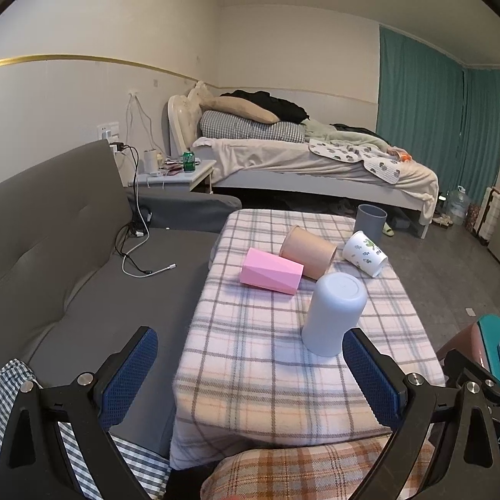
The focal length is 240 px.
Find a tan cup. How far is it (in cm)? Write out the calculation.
Location: (308, 252)
Edge pixels: (283, 242), (330, 265)
Size in pixels = sqrt((330 - 283)^2 + (265 - 242)^2) = 52 px
Actual size: about 9.1 cm
Depth = focal length * actual size / size in pixels = 240 * 9.1 / 52 = 42.0 cm
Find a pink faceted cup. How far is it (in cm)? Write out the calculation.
Location: (272, 270)
Edge pixels: (242, 263), (299, 282)
Size in pixels = sqrt((299 - 242)^2 + (282 - 263)^2) = 60 px
Actual size: about 9.8 cm
Depth = focal length * actual size / size in pixels = 240 * 9.8 / 60 = 39.2 cm
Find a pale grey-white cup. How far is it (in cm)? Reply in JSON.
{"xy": [334, 314], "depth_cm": 25.9}
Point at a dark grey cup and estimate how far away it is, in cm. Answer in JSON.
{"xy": [370, 224], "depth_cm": 46.7}
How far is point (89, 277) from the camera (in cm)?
71.3
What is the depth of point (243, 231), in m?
0.58
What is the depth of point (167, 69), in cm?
120.8
